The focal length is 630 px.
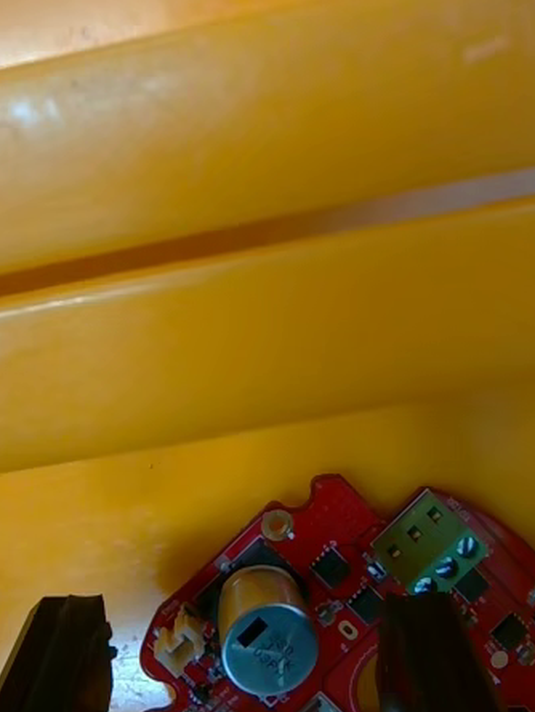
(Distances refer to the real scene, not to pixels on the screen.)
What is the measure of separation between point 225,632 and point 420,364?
72 mm

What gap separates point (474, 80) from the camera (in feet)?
0.15

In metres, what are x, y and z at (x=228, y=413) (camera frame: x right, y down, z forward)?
(-0.003, 0.005, 0.054)

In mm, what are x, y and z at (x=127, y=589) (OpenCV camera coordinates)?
(-28, 47, 129)

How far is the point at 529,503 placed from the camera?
0.13 metres

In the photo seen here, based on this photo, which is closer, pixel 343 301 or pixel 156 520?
pixel 343 301

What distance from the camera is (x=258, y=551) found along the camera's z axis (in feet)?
0.40

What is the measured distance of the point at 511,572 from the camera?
12.8 centimetres

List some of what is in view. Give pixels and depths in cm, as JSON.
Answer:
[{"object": "round red circuit board", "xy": [345, 669], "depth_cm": 12.5}]

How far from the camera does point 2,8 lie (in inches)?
4.01

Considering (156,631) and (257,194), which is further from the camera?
(156,631)

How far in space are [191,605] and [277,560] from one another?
1.8cm

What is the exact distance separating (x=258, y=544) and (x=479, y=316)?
0.08 m

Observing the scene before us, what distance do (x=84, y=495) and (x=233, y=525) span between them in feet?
0.10

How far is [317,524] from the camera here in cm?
12.2

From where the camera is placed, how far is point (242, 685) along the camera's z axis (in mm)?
105

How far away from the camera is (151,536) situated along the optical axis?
4.98 inches
